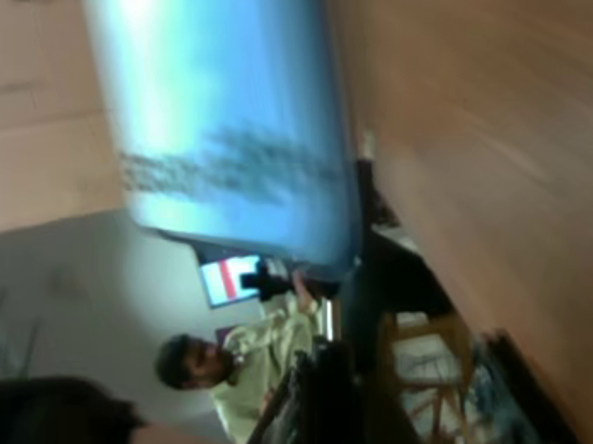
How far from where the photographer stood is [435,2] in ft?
1.619

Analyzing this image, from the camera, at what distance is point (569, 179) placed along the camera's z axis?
1.143ft

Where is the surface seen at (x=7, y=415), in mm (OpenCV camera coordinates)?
(-158, 106, 326)

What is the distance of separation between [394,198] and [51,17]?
50.2 centimetres

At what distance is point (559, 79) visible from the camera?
0.334 meters

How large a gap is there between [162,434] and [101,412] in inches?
1.52

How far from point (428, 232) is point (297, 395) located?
59.9 centimetres

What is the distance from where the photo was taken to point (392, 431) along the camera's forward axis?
2.78 inches

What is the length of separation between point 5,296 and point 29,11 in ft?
11.312

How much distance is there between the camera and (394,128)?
0.697 metres

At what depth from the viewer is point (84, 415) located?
0.338m

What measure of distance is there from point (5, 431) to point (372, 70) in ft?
1.942

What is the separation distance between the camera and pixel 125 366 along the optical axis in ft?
12.962

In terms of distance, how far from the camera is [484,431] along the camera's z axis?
51.6 cm

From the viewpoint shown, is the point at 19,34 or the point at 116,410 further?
the point at 19,34

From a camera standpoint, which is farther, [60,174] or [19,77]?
[60,174]

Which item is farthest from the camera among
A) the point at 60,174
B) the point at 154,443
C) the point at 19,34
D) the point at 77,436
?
the point at 60,174

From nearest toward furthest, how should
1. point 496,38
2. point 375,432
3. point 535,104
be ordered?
point 375,432
point 535,104
point 496,38

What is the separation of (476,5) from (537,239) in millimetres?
190

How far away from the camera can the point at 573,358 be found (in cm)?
39.6

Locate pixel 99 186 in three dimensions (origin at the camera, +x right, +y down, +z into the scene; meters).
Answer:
(-0.281, -0.053, 0.827)

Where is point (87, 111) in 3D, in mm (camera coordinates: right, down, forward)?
(-282, -152, 778)

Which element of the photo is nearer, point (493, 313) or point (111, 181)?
point (493, 313)
